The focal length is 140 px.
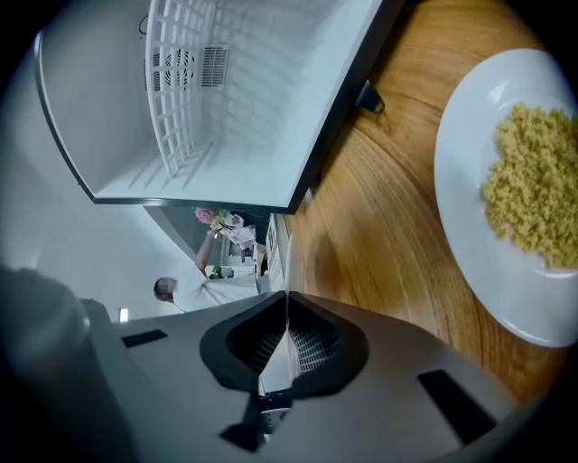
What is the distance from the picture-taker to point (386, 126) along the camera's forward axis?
101mm

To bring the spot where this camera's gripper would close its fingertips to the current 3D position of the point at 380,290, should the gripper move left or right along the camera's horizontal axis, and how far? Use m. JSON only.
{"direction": "right", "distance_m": 0.093}

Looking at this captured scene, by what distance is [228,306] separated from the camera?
0.255 feet

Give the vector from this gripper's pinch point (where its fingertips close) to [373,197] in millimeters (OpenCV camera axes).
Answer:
(93, -84, 20)

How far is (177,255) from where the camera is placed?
97.57 inches

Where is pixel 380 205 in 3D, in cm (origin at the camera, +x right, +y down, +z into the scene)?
(8.8, -2.1, 11.8)

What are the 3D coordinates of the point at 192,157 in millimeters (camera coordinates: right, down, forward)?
(-203, -146, 233)

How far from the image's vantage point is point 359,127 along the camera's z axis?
5.35 inches

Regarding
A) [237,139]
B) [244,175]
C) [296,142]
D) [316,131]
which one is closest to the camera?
[316,131]

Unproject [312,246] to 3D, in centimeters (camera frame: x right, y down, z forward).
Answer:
(4.2, 3.4, 24.6)

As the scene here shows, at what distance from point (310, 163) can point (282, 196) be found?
84mm

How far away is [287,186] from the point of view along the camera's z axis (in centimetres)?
21.8

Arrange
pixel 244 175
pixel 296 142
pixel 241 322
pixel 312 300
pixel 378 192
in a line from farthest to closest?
pixel 244 175
pixel 296 142
pixel 378 192
pixel 312 300
pixel 241 322

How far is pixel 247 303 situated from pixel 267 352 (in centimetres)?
4.1

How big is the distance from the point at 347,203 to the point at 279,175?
138mm

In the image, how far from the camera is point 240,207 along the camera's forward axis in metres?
0.224

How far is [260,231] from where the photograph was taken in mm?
1187

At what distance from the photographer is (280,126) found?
0.944 feet

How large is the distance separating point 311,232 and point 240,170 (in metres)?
0.186

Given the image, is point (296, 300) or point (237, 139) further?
point (237, 139)

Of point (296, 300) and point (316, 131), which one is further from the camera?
point (316, 131)

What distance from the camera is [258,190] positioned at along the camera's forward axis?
241 mm

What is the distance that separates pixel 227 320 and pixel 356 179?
17.9 centimetres

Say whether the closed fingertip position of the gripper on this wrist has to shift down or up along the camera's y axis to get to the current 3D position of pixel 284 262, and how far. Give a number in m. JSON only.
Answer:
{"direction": "down", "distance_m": 0.031}

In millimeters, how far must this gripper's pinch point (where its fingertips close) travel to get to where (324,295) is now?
123

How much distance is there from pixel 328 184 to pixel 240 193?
0.478 ft

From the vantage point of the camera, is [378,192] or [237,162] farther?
[237,162]
